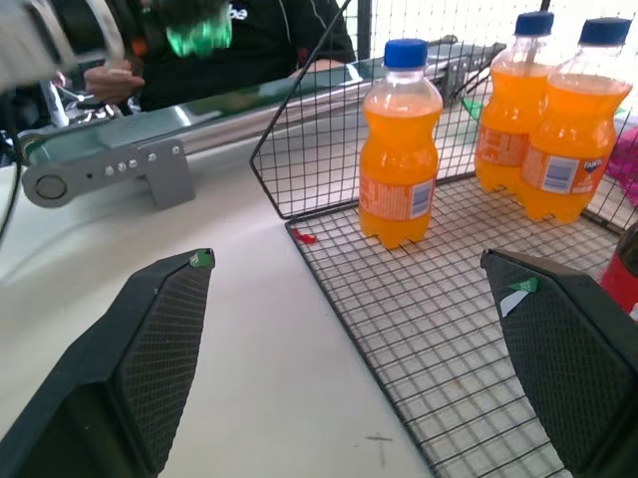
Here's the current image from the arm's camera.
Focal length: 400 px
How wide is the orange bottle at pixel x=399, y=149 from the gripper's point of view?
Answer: 5.4 centimetres or so.
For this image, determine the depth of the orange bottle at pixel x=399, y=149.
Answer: It's 29.2 centimetres away.
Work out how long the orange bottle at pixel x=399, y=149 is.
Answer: I make the orange bottle at pixel x=399, y=149 about 16.2 centimetres.
